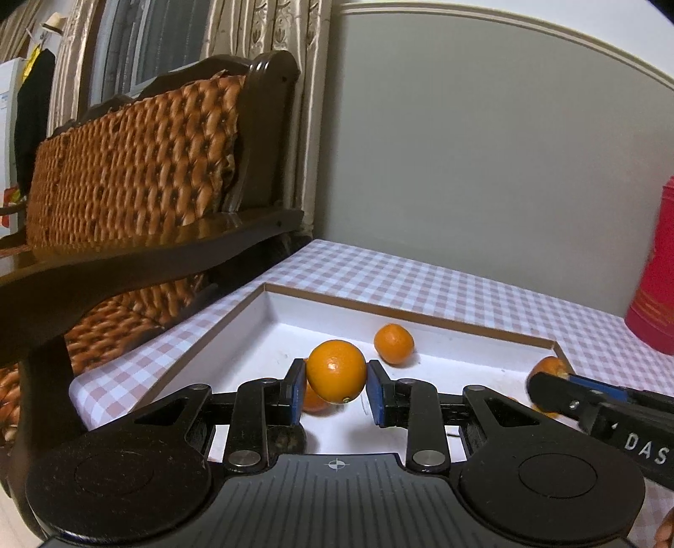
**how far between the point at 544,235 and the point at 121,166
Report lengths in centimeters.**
roughly 97.9 cm

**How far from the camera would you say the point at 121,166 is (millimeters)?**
617 mm from the camera.

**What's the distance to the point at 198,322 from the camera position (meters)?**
Looks like 0.331 m.

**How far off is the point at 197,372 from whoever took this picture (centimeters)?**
22.4 cm, roughly.

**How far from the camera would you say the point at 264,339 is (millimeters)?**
Close to 317 mm.

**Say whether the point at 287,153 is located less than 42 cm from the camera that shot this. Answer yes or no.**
No

